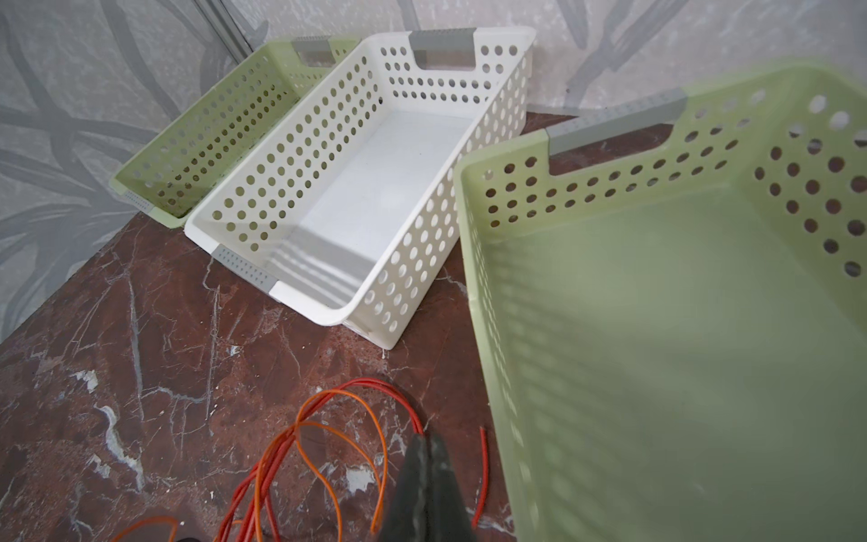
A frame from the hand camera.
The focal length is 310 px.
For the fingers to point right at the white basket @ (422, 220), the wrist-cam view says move up.
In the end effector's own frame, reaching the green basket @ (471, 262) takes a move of 2.9 centimeters right, 1.7 centimeters up and 9.1 centimeters forward.
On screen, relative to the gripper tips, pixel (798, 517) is lower.
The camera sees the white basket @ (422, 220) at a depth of 20.8 centimeters.
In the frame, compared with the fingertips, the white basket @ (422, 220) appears higher.
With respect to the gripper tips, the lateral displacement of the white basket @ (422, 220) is 0.3 centimeters right.
